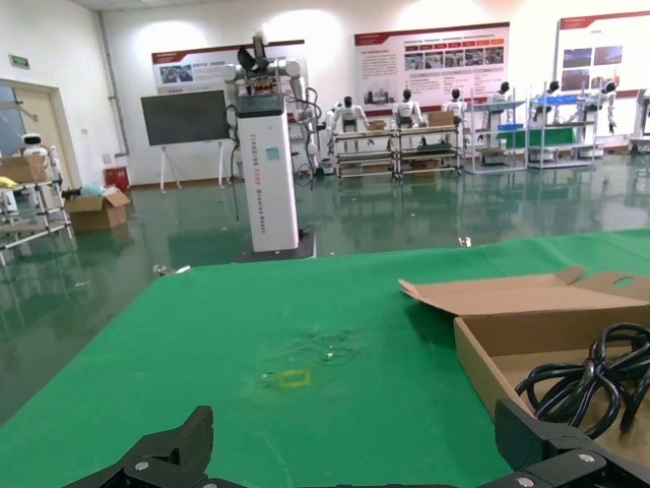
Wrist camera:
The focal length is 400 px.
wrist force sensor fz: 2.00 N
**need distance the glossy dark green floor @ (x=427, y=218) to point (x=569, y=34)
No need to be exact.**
4.6 meters

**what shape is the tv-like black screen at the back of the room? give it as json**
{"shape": "rectangle"}

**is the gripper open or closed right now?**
it's open, with the two fingers wide apart.

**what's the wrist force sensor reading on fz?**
the wrist force sensor reads 2.00 N on fz.

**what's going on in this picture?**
a gripper is over a green-covered table with an open cardboard box holding a coiled black cable, in a big room with several robots and shelves in the background.

